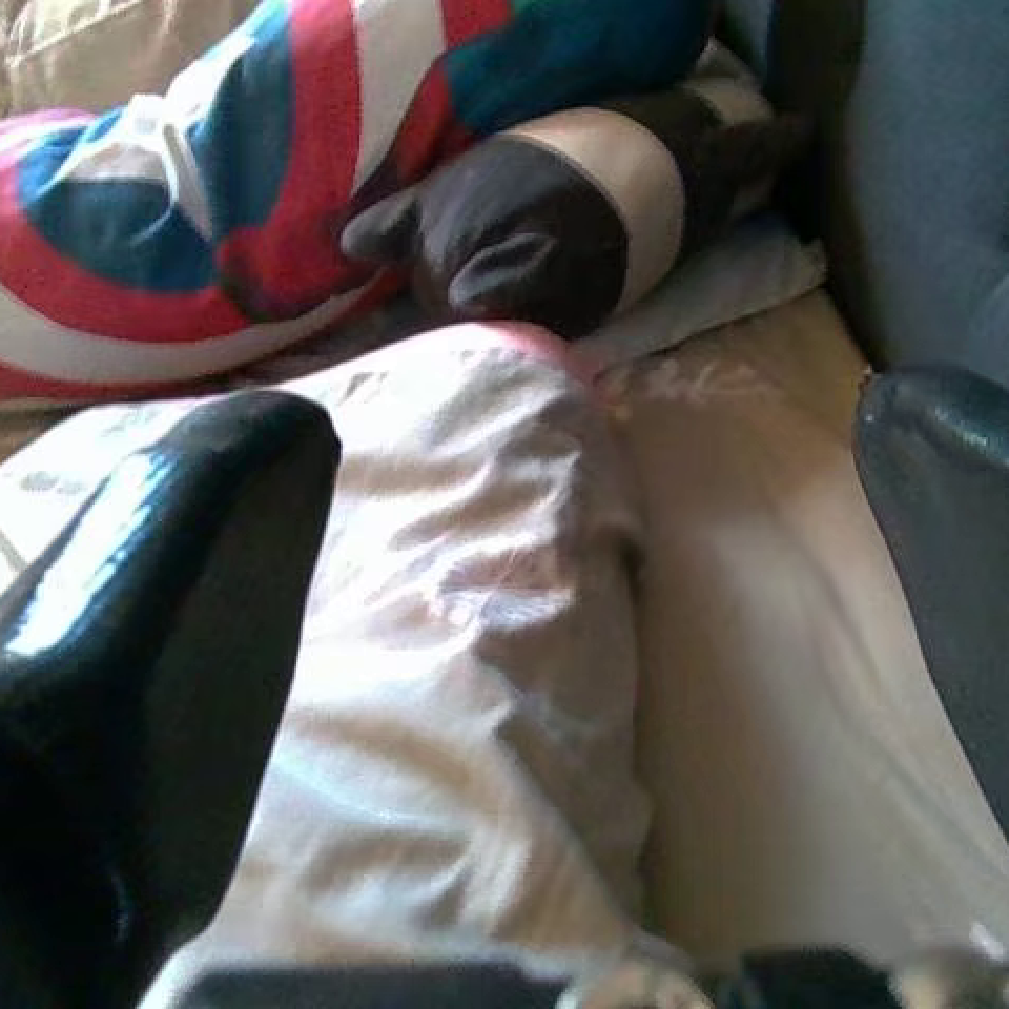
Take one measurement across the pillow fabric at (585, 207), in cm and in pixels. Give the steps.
Real size ≈ 12.9 cm
Opposite edges: (535, 120), (637, 296)
Apparent size = sqrt((637 - 535)^2 + (296 - 120)^2) = 203 px
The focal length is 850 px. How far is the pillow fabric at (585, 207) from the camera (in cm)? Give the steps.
Depth = focal length * real size / apparent size = 850 * 12.9 / 203 = 54.0 cm
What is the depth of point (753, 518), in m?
0.512
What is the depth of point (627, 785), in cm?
34.0
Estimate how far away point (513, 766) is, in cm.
27.2
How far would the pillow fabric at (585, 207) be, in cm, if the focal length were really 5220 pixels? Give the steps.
Depth = focal length * real size / apparent size = 5220 * 12.9 / 203 = 331.7 cm
